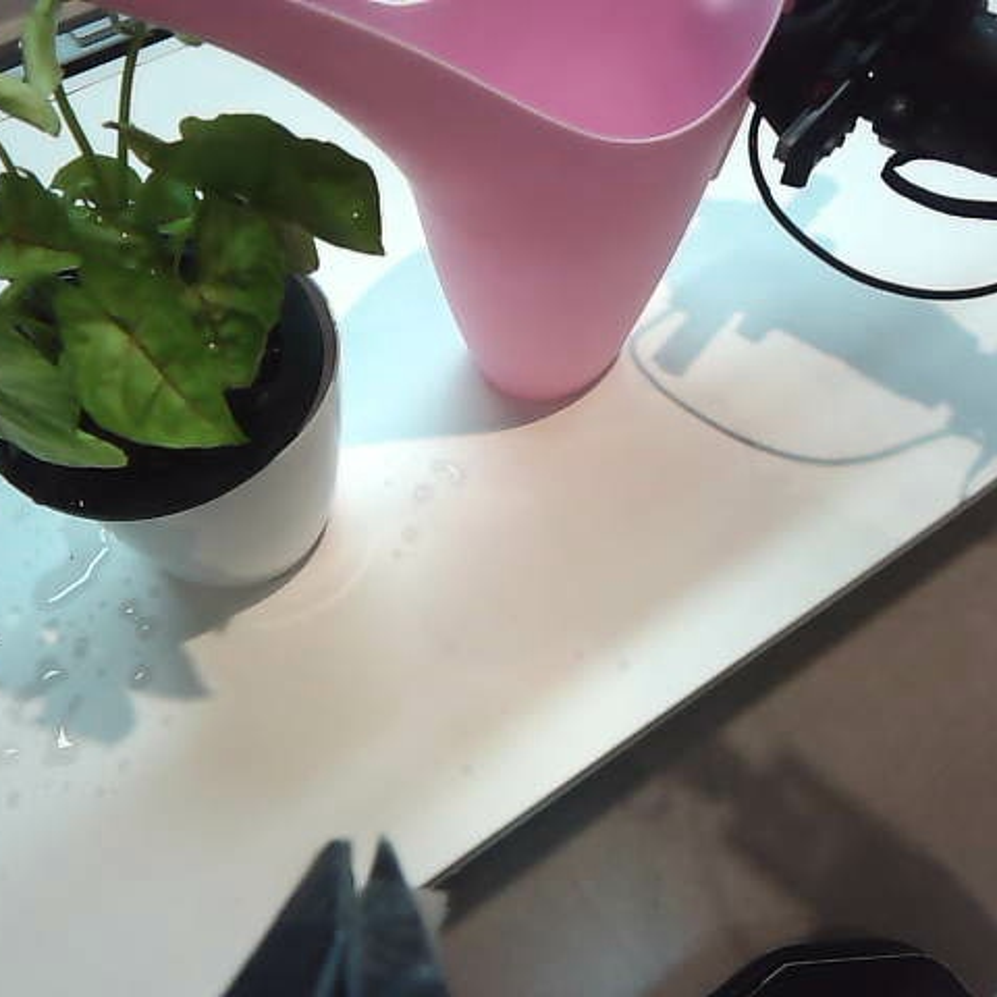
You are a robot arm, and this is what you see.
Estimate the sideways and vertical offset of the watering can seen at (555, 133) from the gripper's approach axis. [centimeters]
Right by 4.0 centimeters, then up by 3.5 centimeters.

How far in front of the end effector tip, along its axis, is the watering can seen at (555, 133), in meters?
~0.262 meters.

